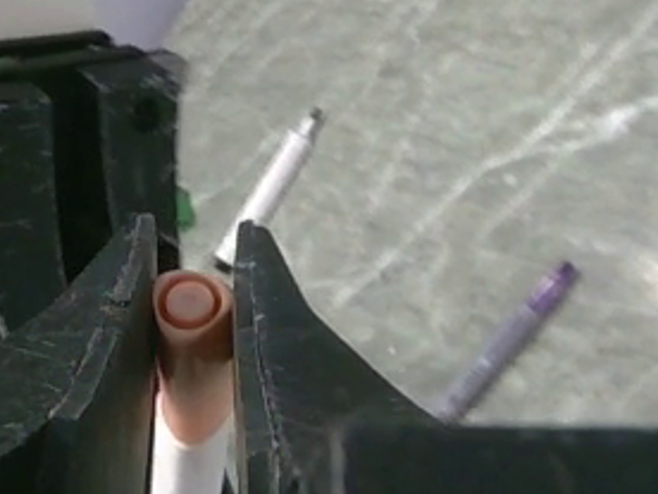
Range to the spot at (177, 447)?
About 15.6 centimeters.
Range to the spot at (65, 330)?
About 9.9 centimeters.
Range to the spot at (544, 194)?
About 44.1 centimeters.
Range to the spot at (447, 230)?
About 46.8 centimeters.
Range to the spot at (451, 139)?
About 48.8 centimeters.
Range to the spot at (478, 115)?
About 48.4 centimeters.
